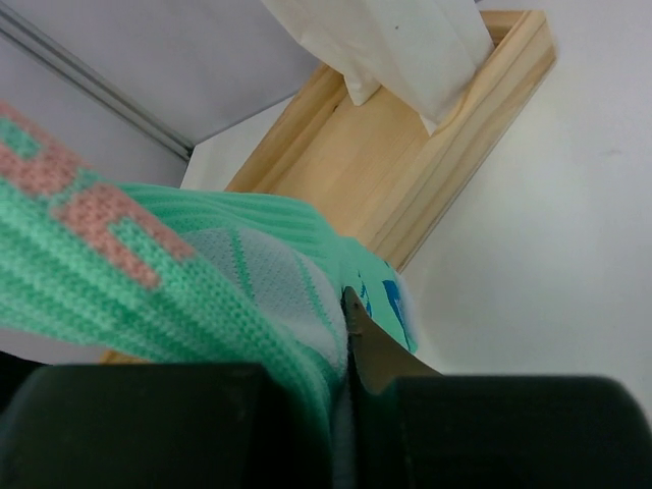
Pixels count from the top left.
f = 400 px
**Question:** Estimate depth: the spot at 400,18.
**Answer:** About 23.8 cm from the camera.

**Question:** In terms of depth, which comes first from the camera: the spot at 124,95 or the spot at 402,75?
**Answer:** Pretty sure it's the spot at 402,75.

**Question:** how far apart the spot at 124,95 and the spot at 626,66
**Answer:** The distance is about 69.4 cm.

